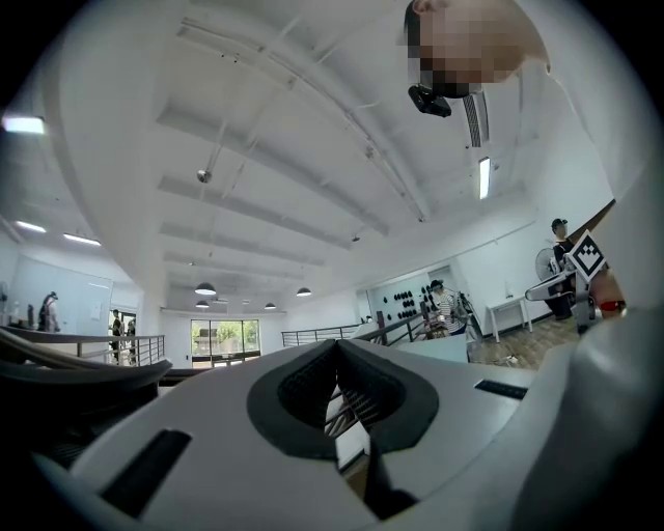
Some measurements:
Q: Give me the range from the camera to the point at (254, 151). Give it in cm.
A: 189.7 centimeters
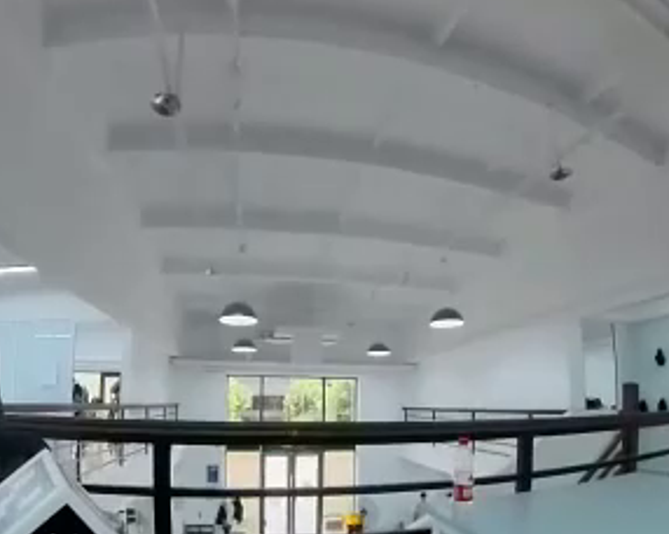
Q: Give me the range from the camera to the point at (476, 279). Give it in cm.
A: 632.0 centimeters
